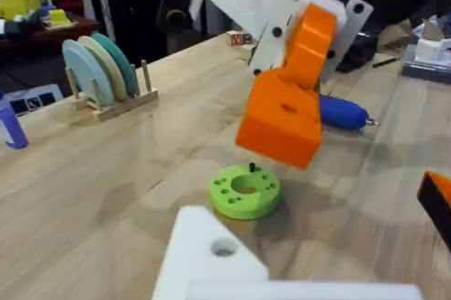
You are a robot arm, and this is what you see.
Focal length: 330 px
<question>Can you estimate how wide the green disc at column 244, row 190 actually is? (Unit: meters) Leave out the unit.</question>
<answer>0.084</answer>
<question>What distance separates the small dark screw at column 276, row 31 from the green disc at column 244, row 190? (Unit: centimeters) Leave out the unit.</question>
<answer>21.4</answer>
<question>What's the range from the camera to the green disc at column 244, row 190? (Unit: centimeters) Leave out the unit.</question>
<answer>42.9</answer>
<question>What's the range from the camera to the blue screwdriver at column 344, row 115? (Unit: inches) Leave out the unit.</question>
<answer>21.6</answer>
